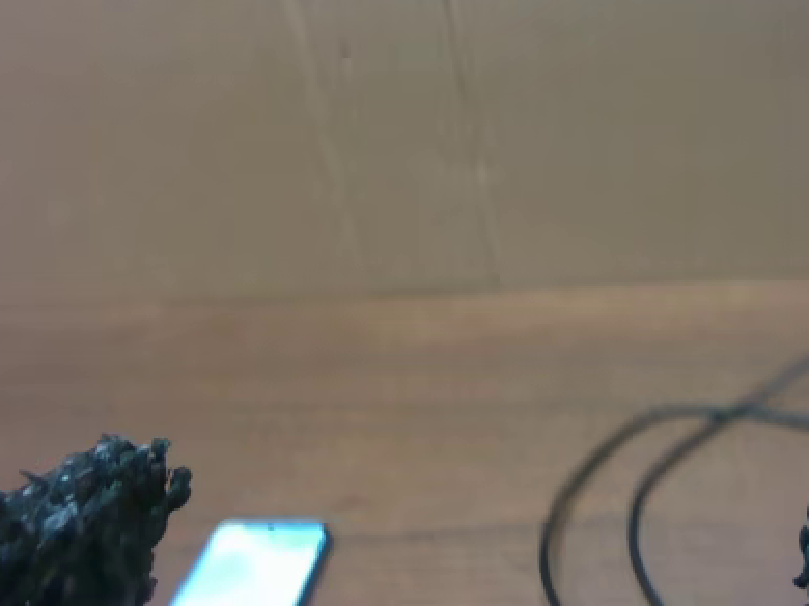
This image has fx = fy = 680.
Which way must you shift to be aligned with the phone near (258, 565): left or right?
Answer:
left
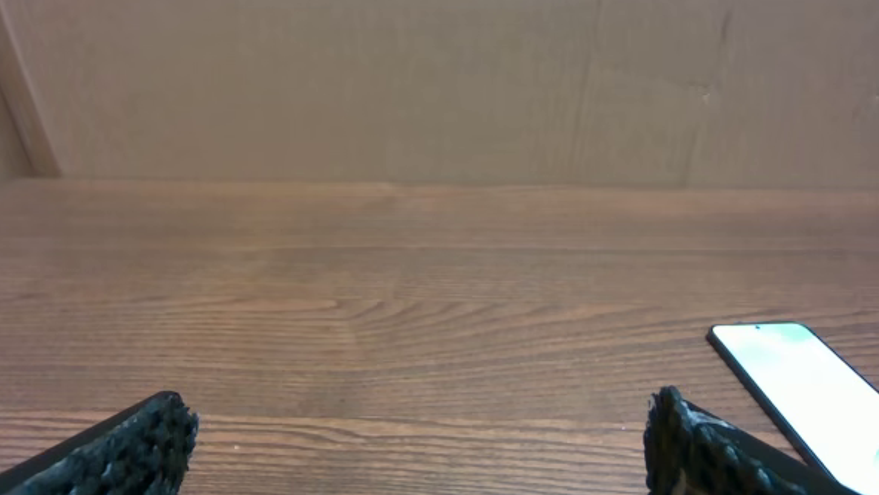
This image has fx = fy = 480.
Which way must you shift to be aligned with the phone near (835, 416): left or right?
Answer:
right
